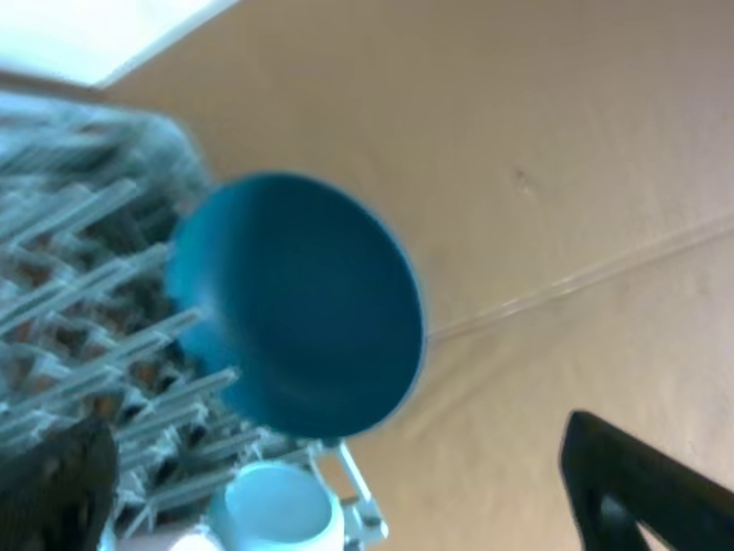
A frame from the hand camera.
- how far away is the surface at (266, 89) from the camera in this shot
(Unit: centimeters)
- It's about 51.2 cm away.
- Find the real distance, not the image one, between the surface at (569, 184) and the surface at (29, 31). (Unit: centimeters)
- 50.2 cm or so.
- Looking at this photo, what's the depth of the surface at (251, 98), in centimeters?
- About 51.5 cm.
- depth of the surface at (95, 189)
(Unit: centimeters)
- That's 42.2 cm.
- Estimate the true distance between the surface at (722, 55) and the surface at (266, 89). (Unit: centimeters)
- Around 41.8 cm.
- Estimate depth: the surface at (569, 184). (Unit: centimeters)
- I'd estimate 49.3 cm.
- Guess how far the surface at (29, 31) is from the lens. (Unit: centimeters)
- Around 39.2 cm.
